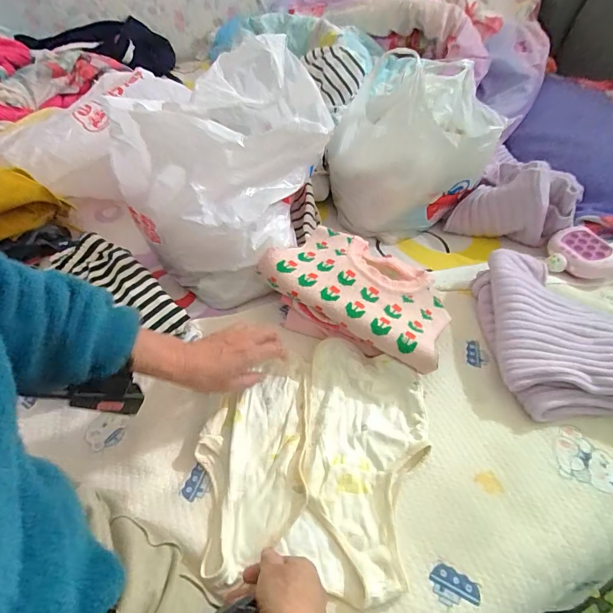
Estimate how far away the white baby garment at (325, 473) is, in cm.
47.4
